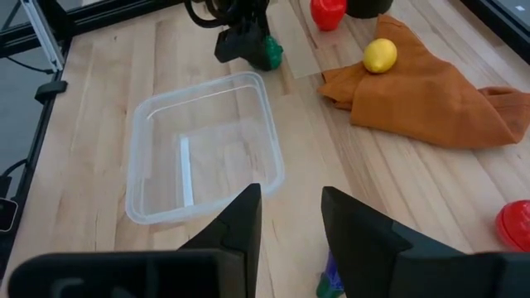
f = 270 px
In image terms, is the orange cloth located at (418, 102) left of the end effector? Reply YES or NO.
NO
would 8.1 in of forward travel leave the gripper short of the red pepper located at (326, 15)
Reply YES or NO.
YES
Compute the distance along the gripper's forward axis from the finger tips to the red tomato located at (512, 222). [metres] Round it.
0.10
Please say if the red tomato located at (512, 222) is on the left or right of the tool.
right
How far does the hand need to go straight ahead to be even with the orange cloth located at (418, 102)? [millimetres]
218
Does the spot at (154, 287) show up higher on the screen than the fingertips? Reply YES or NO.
NO
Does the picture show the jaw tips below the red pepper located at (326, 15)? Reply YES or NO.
YES
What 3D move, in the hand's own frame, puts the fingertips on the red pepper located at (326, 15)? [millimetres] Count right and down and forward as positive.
(+87, -109, +373)
